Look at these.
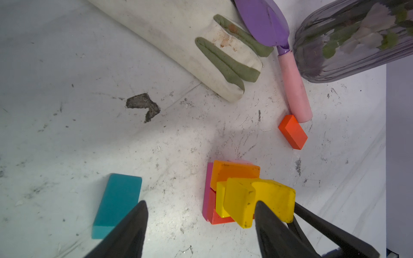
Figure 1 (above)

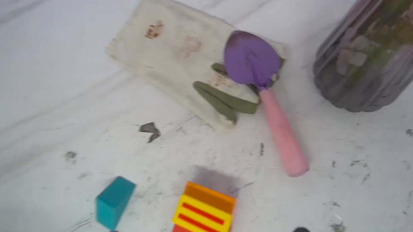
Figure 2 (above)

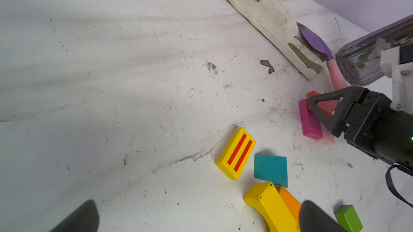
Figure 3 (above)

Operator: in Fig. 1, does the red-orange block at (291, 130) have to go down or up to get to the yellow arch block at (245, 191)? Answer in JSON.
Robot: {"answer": "down"}
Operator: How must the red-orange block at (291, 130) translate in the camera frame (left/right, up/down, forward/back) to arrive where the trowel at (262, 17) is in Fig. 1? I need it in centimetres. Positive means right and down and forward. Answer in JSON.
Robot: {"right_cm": -6.2, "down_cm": -12.7, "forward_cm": -4.6}
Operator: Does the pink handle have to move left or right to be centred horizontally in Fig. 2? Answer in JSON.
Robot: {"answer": "left"}
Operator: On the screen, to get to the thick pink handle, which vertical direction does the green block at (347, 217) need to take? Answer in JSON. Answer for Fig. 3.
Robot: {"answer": "up"}
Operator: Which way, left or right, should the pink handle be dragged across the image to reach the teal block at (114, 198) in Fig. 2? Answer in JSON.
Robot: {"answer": "left"}
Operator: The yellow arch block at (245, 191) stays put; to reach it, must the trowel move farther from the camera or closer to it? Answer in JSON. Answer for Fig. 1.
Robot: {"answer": "closer"}
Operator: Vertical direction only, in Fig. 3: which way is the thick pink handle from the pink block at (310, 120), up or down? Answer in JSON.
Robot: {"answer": "up"}
